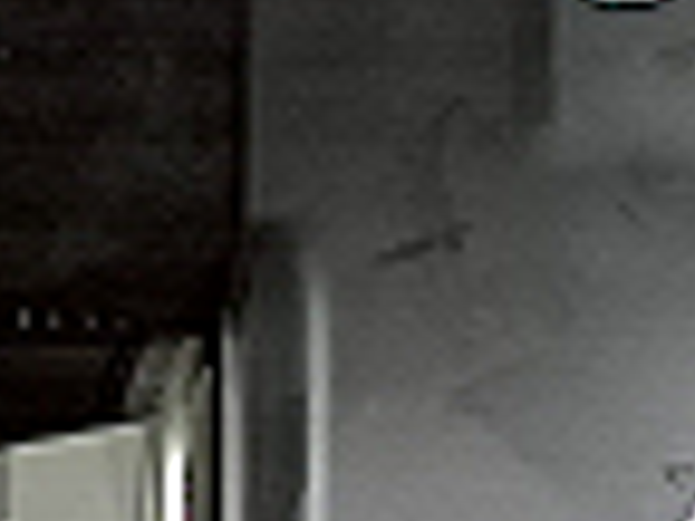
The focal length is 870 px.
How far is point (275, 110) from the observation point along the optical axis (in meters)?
0.434

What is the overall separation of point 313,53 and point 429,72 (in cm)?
5.7

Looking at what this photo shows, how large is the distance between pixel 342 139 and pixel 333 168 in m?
0.015

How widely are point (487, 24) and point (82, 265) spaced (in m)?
0.238

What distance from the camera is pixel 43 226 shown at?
459 millimetres

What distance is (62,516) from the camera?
276mm

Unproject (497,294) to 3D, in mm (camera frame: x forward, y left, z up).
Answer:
(421, -65, -15)

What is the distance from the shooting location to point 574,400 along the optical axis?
0.415m

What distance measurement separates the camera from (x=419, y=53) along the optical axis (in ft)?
1.425

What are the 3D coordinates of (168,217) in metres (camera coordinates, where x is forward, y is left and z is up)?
(0.451, 0.093, 0.023)

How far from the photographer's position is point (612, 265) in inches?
16.50

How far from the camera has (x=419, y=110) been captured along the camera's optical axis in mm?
431

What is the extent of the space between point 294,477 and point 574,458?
121 mm

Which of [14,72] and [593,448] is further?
[14,72]

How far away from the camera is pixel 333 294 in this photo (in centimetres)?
42.1

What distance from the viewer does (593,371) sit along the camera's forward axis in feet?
1.363

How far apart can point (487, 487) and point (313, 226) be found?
139 millimetres

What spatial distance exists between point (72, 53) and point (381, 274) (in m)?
0.220

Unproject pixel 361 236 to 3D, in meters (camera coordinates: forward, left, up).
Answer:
(0.425, -0.006, 0.012)
